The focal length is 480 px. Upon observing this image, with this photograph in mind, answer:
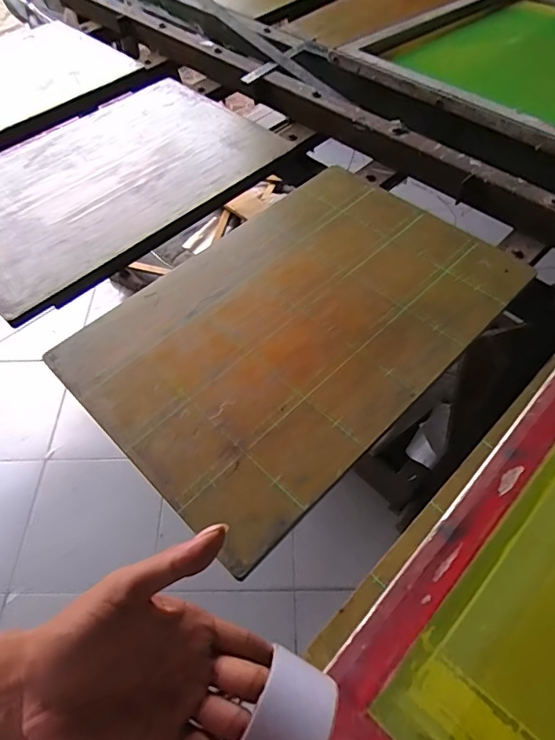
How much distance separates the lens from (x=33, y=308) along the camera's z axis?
0.727 m

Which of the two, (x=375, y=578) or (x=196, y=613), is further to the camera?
(x=375, y=578)

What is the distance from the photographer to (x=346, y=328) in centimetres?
67.2

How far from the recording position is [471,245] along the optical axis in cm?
77.2

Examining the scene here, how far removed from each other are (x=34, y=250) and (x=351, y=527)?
1.028m

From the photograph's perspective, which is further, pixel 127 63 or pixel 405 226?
pixel 127 63

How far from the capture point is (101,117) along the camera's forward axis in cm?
105.2

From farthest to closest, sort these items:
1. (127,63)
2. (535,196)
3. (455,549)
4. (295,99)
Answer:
(127,63) → (295,99) → (535,196) → (455,549)

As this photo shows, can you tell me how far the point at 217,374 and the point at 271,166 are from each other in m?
0.509

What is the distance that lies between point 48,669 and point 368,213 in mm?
767

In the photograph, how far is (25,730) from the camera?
0.259 m

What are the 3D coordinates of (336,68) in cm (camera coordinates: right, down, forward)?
(12.6, -64.3, 102.9)

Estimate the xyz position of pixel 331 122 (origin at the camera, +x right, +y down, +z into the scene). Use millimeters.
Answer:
(114, -518, 1011)

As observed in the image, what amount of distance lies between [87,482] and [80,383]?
48.15 inches

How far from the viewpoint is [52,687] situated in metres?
0.256

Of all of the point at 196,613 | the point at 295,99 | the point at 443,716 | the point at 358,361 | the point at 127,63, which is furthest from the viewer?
the point at 127,63

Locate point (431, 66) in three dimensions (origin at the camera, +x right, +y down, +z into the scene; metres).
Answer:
(0.367, -0.723, 1.148)

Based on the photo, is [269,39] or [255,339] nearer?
[255,339]

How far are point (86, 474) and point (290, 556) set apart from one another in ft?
2.676

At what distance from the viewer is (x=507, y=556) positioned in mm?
458

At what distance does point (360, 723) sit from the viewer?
1.306 ft

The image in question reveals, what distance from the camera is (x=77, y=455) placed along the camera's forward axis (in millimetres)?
1737

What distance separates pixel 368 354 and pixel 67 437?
148.4 centimetres
